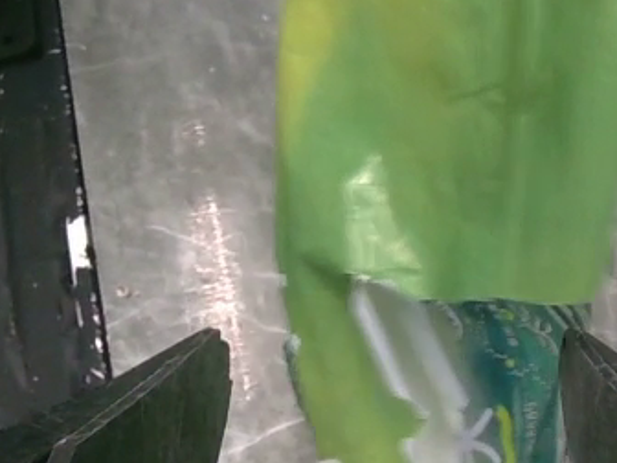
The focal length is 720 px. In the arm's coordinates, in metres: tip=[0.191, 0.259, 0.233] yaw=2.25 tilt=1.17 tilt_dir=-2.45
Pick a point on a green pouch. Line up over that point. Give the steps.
Green pouch: at (467, 35)
Going straight down, the gripper lands at: (396, 365)
Error right in the image ≈ 0.015 m
Error up in the image ≈ 0.058 m
Image right, in the arm's axes = (cos(yaw), sin(yaw)) = (cos(2.25), sin(2.25)) = (-0.628, 0.778)
Image up, in the arm's axes = (-sin(yaw), cos(yaw)) = (-0.778, -0.628)
Move = error right × image right + error up × image up = 0.015 × (-0.628, 0.778) + 0.058 × (-0.778, -0.628) = (-0.055, -0.025) m
Target = tip + move = (0.191, 0.259) + (-0.055, -0.025) = (0.136, 0.234) m
Length of the move = √((-0.055)² + (-0.025)²) = 0.060 m
Lined up to begin with (within 0.02 m)? 0.060 ≥ 0.02, so no
